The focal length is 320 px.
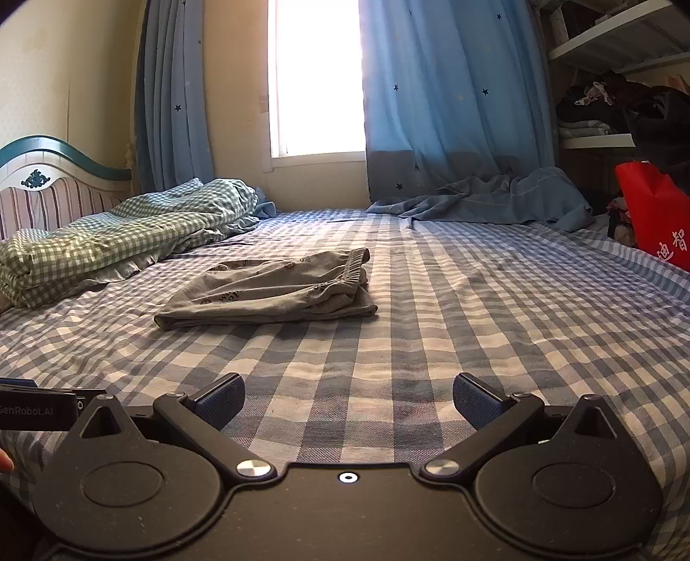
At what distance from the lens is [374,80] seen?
1.304 m

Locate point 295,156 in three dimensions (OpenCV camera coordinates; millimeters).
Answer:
(-268, -703, 1488)

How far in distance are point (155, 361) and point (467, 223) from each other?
1.023 metres

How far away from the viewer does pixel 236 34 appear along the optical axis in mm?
1239

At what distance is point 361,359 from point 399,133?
1424mm

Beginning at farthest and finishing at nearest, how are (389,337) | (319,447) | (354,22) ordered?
(354,22) > (389,337) > (319,447)

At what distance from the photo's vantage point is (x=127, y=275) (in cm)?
65.5

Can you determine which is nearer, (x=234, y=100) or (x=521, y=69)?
(x=521, y=69)

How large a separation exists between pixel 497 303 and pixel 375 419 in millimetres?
275

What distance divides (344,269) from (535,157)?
1.379 metres

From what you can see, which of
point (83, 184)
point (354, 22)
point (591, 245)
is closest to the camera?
point (591, 245)

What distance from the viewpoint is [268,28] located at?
1.226 metres

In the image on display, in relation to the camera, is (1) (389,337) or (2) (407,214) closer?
(1) (389,337)

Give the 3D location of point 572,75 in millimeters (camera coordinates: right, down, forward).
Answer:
(1200, -1187, 1094)

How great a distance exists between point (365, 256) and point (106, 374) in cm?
38.3

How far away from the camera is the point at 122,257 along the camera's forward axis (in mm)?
659

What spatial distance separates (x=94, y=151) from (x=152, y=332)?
61.09 inches

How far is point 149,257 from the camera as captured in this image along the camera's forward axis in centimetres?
73.4

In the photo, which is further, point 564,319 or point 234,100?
point 234,100

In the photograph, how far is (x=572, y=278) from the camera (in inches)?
19.26

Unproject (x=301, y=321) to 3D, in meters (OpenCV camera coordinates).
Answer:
(-0.057, 0.029, 0.387)

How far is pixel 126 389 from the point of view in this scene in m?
0.247

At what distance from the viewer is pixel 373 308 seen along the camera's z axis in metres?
0.393
